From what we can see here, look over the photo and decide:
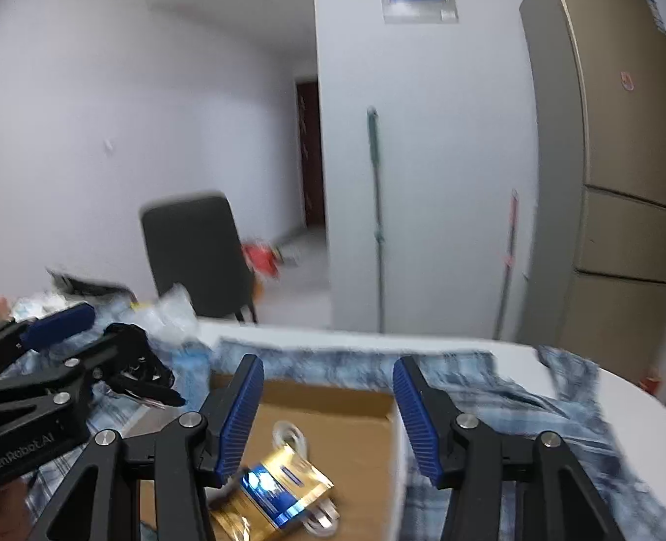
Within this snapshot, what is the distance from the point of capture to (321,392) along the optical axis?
271 millimetres

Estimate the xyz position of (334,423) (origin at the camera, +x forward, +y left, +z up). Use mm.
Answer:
(268, -2, -149)

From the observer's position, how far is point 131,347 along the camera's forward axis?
0.121m

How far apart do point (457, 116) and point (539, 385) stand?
3.636 feet

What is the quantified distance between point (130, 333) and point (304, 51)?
13.315ft

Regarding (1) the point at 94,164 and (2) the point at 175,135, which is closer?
(1) the point at 94,164

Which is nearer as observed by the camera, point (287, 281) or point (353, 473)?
point (353, 473)

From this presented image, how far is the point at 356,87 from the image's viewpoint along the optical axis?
1.127 metres

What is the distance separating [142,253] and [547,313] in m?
2.207

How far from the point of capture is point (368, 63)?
1069 millimetres

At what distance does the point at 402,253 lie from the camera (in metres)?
1.313

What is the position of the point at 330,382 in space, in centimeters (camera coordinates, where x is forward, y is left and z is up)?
(33.1, 0.2, -12.8)

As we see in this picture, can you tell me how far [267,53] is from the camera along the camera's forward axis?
2.836 meters

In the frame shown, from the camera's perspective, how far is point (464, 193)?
3.765ft

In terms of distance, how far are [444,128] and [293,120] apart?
315.2 centimetres

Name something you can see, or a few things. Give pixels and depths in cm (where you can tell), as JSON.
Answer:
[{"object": "shallow cardboard box", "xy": [355, 398], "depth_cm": 26.5}, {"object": "white cable", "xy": [289, 435]}, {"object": "blue plaid cloth", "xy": [523, 422], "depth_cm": 20.2}]

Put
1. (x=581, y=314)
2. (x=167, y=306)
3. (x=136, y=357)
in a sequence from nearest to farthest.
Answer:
(x=136, y=357)
(x=167, y=306)
(x=581, y=314)

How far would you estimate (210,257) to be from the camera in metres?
1.026
